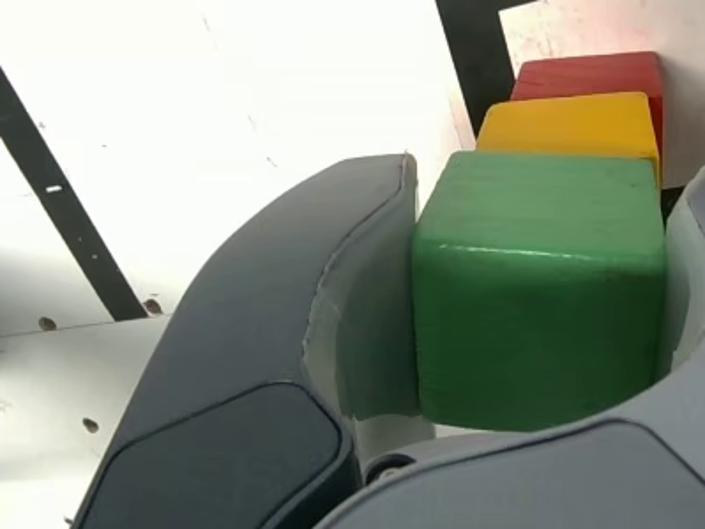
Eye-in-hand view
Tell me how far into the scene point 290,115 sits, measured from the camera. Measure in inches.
The estimated depth of point 290,115 from the camera is 9.7 inches.
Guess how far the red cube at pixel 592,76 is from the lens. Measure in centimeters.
In this image, the depth of the red cube at pixel 592,76 is roughly 18.7 centimeters.
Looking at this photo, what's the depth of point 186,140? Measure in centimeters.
Point 186,140 appears at a camera distance of 26.5 centimeters.
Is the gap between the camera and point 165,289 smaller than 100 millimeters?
no
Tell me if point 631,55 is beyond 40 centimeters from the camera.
no
